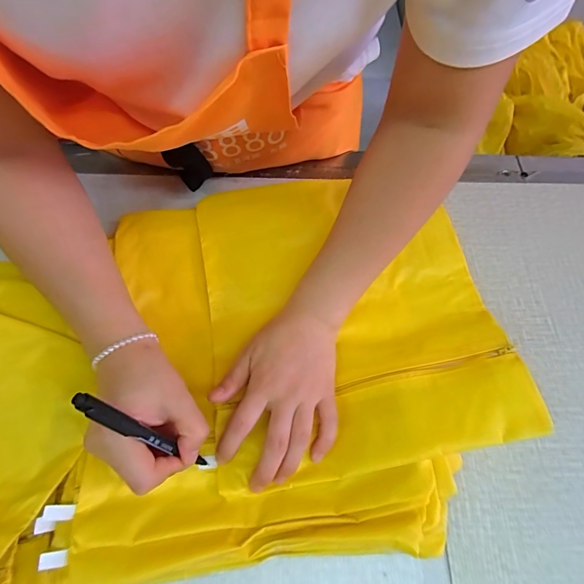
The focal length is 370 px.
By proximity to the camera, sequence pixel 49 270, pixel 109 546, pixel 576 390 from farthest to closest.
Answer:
pixel 576 390, pixel 49 270, pixel 109 546

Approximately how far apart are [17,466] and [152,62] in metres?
0.299

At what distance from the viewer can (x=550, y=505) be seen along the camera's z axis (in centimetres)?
31.1

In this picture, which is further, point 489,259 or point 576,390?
point 489,259

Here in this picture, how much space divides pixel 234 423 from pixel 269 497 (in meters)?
0.065

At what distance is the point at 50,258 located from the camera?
0.938ft

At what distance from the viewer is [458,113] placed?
0.253m

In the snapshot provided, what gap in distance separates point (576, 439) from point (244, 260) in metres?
0.348

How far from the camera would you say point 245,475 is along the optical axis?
295 millimetres

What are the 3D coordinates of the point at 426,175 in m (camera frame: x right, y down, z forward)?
(0.101, -0.087, 0.276)

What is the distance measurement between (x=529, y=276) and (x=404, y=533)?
29.5 centimetres

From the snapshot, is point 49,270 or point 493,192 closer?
point 49,270

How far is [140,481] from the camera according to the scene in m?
0.235

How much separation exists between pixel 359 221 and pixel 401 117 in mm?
84

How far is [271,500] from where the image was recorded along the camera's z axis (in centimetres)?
28.9

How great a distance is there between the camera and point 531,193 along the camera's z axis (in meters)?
0.451

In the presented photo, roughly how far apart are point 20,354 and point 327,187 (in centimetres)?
32.6

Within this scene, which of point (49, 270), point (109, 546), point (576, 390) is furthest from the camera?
point (576, 390)

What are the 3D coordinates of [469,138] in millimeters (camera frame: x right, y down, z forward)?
(132, -114, 273)

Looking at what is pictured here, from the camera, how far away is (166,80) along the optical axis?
0.799 feet

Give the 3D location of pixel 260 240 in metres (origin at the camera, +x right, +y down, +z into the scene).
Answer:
(-0.032, -0.053, 0.375)

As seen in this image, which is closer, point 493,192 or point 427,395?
point 427,395

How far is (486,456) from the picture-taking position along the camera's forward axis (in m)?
0.324
